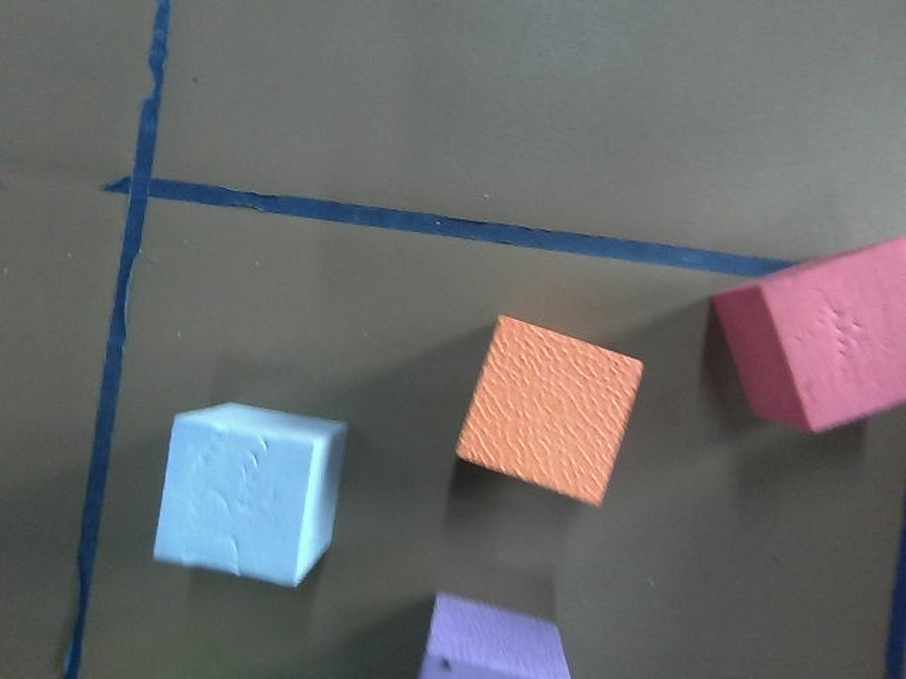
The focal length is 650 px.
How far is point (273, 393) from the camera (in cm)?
32.8
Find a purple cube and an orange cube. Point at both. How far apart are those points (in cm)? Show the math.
Purple cube: pixel (476, 640), depth ~ 27.8 cm
Orange cube: pixel (555, 395), depth ~ 26.0 cm
Offset in the image plane ~ 11.0 cm
Depth offset = 27.8 - 26.0 = 1.8 cm
Straight-line distance = sqrt(offset in the image plane**2 + depth offset**2) = sqrt(11.0**2 + 1.8**2) = 11.1 cm
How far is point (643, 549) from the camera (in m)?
0.316
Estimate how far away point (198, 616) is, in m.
0.328
